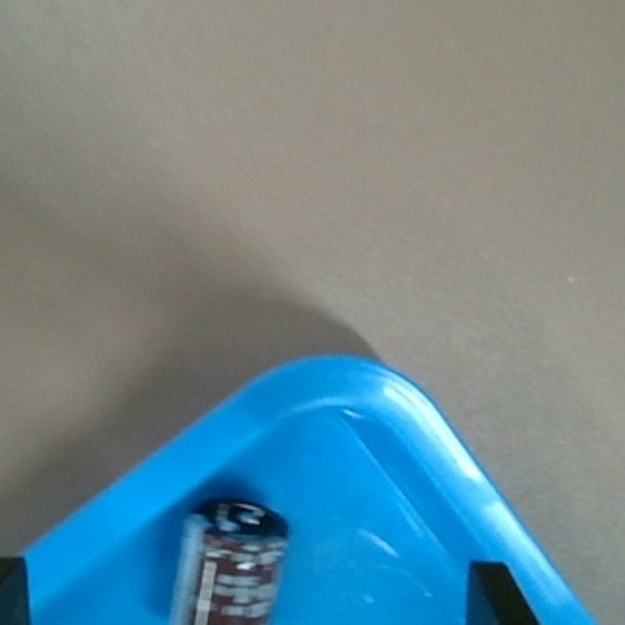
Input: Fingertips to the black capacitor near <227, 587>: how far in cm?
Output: 4.2
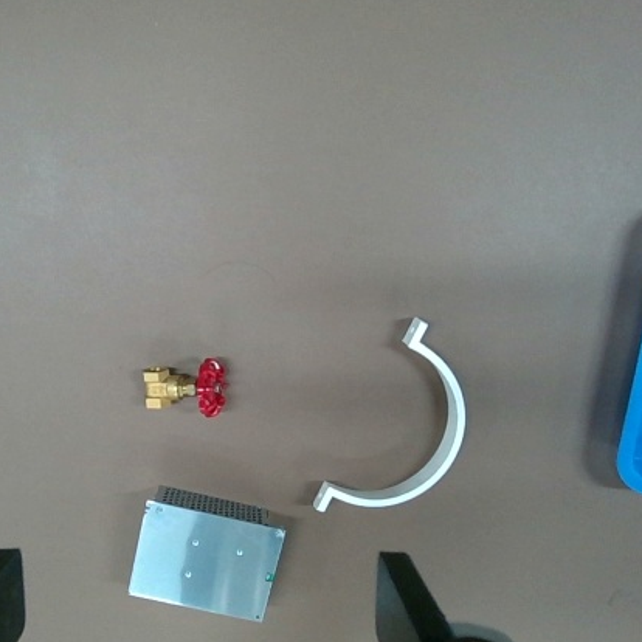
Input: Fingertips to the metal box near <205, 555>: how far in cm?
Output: 40.6
